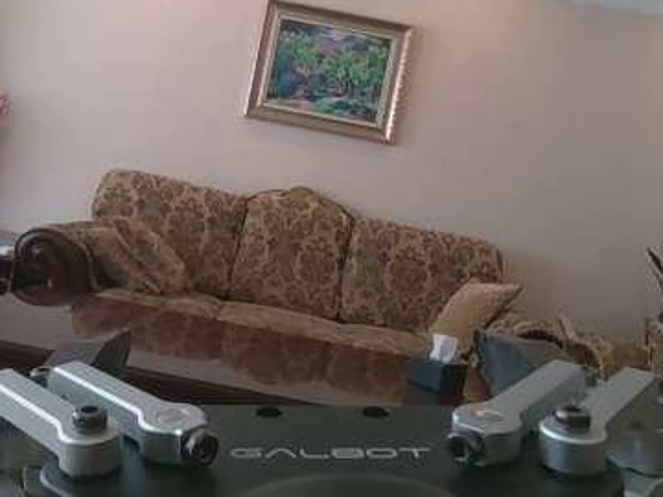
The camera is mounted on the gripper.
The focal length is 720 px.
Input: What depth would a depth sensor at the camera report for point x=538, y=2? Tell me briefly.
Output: 3.89 m from the camera.
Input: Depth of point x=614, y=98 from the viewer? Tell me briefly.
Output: I'd estimate 3.95 m.
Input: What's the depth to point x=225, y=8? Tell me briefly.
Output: 3.79 m, roughly.
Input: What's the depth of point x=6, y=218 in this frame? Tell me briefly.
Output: Point x=6, y=218 sits about 3.78 m away.
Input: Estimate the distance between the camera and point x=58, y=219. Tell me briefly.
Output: 3.77 m.
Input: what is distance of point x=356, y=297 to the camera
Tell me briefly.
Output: Estimated at 3.59 m.
